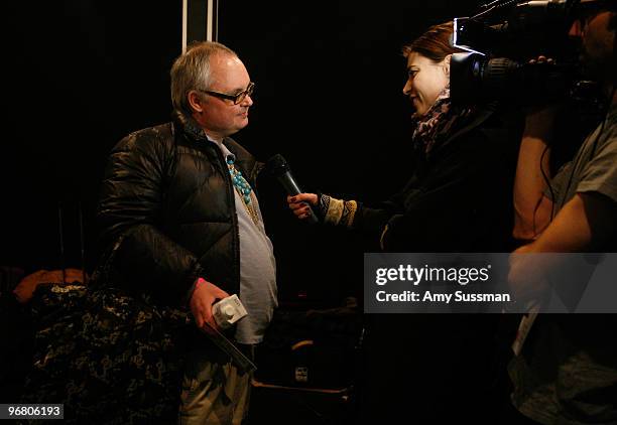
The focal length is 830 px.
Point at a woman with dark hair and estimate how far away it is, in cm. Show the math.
Pixel: (429, 225)
Edge pixels: (423, 421), (451, 22)
Size in the image = √((451 − 423)² + (421 − 22)²) = 400 px
Real size ≈ 124.3 cm
Distance from the camera = focal length × real size / size in the image = 830 × 124.3 / 400 = 257.9 cm
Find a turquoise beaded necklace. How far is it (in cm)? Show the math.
Pixel: (242, 188)
Edge pixels: (228, 157), (257, 222)
Size in the image = √((257 − 228)² + (222 − 157)²) = 71 px
Real size ≈ 24.2 cm
Distance from the camera = focal length × real size / size in the image = 830 × 24.2 / 71 = 282.9 cm
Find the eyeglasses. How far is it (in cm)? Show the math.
Pixel: (233, 97)
Edge pixels: (199, 91), (252, 93)
Size in the image = √((252 − 199)² + (93 − 91)²) = 53 px
Real size ≈ 18.3 cm
Distance from the camera = focal length × real size / size in the image = 830 × 18.3 / 53 = 286.6 cm
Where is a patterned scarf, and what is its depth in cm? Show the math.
Pixel: (436, 122)
Edge pixels: (416, 147), (449, 85)
Size in the image = √((449 − 416)² + (147 − 85)²) = 70 px
Real size ≈ 22.7 cm
Distance from the camera = focal length × real size / size in the image = 830 × 22.7 / 70 = 269.2 cm
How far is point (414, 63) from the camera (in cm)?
276.3
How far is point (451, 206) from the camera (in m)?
2.527
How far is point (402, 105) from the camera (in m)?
3.673
